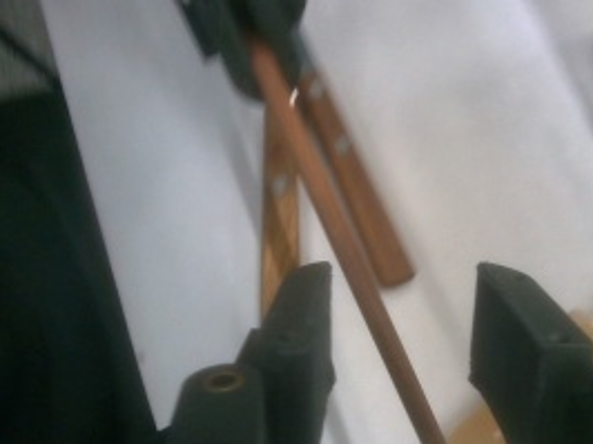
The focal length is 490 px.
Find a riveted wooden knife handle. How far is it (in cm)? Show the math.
Pixel: (386, 251)
Edge pixels: (305, 75), (399, 282)
Size in the image = √((399 − 305)² + (282 − 75)²) = 227 px
Real size ≈ 9.6 cm
Depth = focal length × real size ÷ size in the image = 490 × 9.6 ÷ 227 = 20.7 cm
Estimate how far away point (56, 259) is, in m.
0.242
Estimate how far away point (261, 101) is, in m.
0.166
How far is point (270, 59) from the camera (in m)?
0.156
